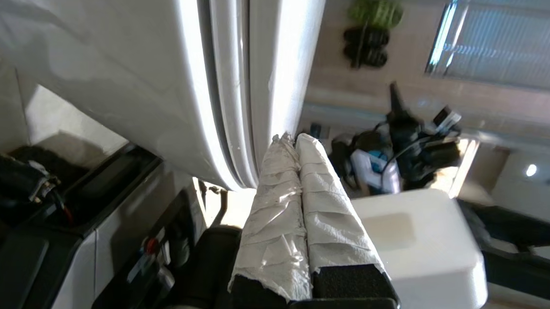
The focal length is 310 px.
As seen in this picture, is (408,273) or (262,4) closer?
(262,4)

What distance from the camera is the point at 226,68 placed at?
5.65 inches

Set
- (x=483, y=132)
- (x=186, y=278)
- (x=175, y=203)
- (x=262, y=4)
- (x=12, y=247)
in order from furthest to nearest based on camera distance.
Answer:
1. (x=483, y=132)
2. (x=175, y=203)
3. (x=186, y=278)
4. (x=12, y=247)
5. (x=262, y=4)

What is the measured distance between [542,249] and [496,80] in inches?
64.45

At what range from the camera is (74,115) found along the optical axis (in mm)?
576

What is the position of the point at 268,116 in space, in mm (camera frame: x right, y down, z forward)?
(-4, -21, 172)

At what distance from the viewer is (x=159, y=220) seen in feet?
1.672

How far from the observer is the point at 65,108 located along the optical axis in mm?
557

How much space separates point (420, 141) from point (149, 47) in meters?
0.630

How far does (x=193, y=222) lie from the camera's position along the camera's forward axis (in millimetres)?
713

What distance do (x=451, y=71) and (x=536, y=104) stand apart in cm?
44.7

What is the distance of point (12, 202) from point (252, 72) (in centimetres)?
38.6

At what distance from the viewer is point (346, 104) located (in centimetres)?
138.2

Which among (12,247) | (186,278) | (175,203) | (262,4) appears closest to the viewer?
(262,4)

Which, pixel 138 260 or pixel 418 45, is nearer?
pixel 138 260

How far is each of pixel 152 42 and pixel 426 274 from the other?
0.320 m

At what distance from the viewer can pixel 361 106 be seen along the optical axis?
4.476 feet

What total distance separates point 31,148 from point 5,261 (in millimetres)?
203

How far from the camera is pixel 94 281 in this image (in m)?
0.356

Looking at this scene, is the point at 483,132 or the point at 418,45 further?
the point at 418,45

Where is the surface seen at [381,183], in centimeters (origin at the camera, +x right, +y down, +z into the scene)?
(22.9, 6.2, 67.8)

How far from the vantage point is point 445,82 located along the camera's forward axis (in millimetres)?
1730

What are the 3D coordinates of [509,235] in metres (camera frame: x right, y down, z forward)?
(0.286, 0.100, 0.385)
